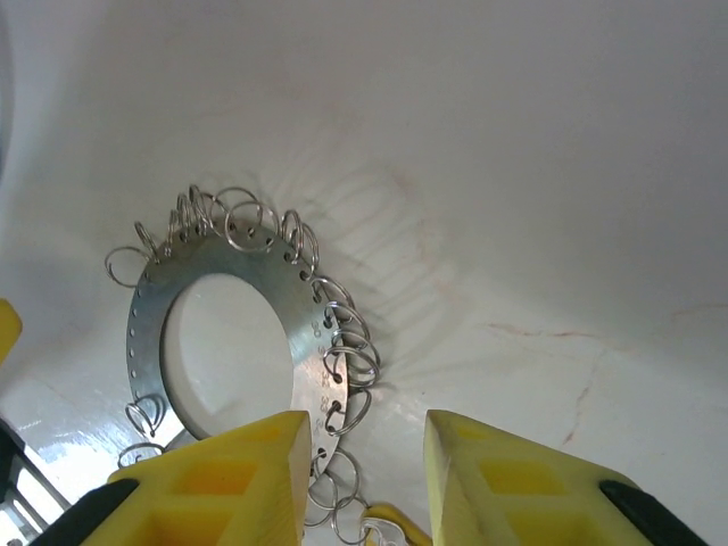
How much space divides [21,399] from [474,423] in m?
0.345

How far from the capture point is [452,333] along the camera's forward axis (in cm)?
16.3

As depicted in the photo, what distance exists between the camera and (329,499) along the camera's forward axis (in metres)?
0.191

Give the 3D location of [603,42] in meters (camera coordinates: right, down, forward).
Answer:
(0.074, -0.071, 0.136)

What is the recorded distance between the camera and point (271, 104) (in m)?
0.195

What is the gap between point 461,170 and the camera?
0.158m

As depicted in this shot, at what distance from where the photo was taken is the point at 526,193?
5.86 inches

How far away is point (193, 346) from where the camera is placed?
8.86 inches

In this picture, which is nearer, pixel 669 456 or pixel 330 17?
pixel 669 456

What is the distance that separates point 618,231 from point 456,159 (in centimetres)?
5.7

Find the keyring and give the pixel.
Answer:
[229, 330]

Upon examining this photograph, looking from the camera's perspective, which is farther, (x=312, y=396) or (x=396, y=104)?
(x=312, y=396)

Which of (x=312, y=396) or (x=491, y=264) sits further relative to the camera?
(x=312, y=396)

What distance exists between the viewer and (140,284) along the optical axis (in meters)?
0.240

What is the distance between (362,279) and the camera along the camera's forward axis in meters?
0.179

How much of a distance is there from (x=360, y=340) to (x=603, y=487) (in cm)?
12.4

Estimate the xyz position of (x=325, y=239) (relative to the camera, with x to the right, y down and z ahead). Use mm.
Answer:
(-15, -14, 186)

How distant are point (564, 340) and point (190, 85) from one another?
0.661ft
